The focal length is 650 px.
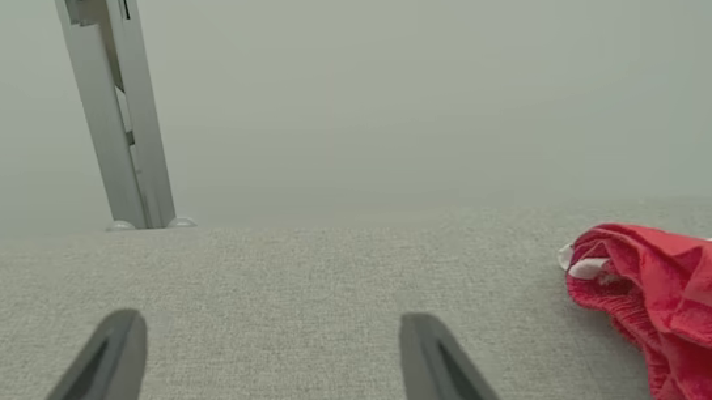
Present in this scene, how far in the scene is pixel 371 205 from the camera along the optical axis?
762mm

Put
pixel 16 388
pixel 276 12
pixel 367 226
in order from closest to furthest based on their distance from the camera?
pixel 16 388 → pixel 367 226 → pixel 276 12

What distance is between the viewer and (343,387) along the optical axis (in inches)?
10.74

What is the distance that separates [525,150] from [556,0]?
154 mm

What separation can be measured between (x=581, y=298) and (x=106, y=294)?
24.5cm

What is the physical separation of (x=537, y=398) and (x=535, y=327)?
5.1 centimetres

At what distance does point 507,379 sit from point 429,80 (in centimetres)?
47.7

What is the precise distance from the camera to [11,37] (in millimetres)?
644

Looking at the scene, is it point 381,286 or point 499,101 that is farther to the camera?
point 499,101

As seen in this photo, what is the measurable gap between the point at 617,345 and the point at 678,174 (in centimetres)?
54.7

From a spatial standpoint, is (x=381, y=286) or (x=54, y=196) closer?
(x=381, y=286)

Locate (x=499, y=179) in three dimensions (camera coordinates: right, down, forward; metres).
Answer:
(0.156, -0.020, 0.765)

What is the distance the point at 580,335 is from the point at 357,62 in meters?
0.450

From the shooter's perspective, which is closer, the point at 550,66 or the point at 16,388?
the point at 16,388

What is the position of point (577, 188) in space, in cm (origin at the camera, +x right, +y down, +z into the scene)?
(24.4, -1.0, 77.7)

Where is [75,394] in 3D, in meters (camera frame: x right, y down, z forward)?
(-0.038, 0.026, 0.081)

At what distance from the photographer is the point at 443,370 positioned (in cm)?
9.2

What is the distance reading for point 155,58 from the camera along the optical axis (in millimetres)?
673

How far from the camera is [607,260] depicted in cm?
30.3

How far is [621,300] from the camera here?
29.6cm

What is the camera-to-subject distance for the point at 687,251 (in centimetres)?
24.5

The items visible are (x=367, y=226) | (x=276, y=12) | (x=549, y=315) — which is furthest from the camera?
(x=276, y=12)

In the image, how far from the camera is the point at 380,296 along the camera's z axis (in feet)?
1.115
